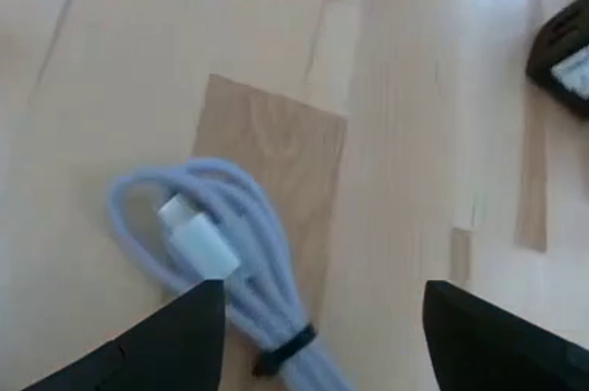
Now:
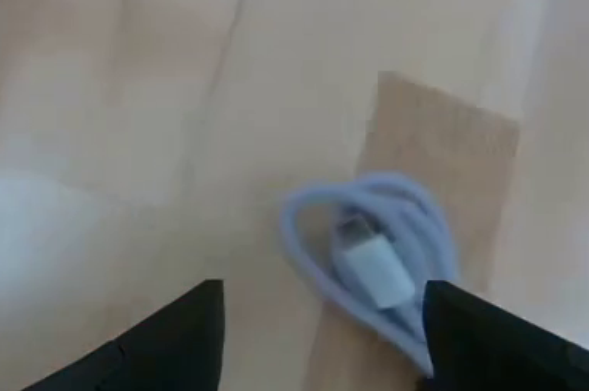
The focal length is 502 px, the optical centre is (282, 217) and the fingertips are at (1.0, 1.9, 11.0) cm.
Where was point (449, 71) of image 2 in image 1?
[275, 74]
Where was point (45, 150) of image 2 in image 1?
out of view
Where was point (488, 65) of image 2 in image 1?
[312, 69]
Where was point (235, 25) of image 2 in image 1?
[59, 30]
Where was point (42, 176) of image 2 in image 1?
out of view
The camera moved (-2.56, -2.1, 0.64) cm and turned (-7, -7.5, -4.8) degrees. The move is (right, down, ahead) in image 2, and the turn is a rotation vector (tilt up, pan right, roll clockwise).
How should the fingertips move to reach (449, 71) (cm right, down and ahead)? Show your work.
Same point in image 1: (275, 74)
Lens distortion: small
Corrected for the turn = (275, 74) rotated by (7, 7.5, 4.8) degrees = (357, 6)
Shift in x = 357 - 449 = -92 px
Pixels from centre = 357 - 282 = 75 px
Depth = (focal length * move right - pixels from centre * move ahead) / shift = (502 * (-2.56) - 75 * 0.64) / (-92) = (-1285.12 - 48) / (-92) = -1333.12 / (-92) = 14.5 cm
Right of the camera = (x - centre x) * depth / focal length = (449 - 282) * 14.5 / 502 = 4.8 cm
Down from the camera = (y - centre y) * depth / focal length = (71 - 217) * 14.5 / 502 = -4.2 cm
Offset = (right, down, depth) - fingertips = (4.8, -4.2, 14.5) - (1.0, 1.9, 11.0) = (3.8, -6.1, 3.5) cm
Between the fingers? no
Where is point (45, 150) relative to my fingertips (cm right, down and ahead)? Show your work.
Same point in image 1: out of view, so can't triangulate
Depth ~ 11.3 cm
Right of the camera = (x - centre x) * depth / focal length = (45 - 282) * 11.3 / 502 = -5.3 cm
Down from the camera = (y - centre y) * depth / focal length = (150 - 217) * 11.3 / 502 = -1.5 cm
Offset = (right, down, depth) - fingertips = (-5.3, -1.5, 11.3) - (1.0, 1.9, 11.0) = (-6.3, -3.4, 0.3) cm
Between the fingers? no
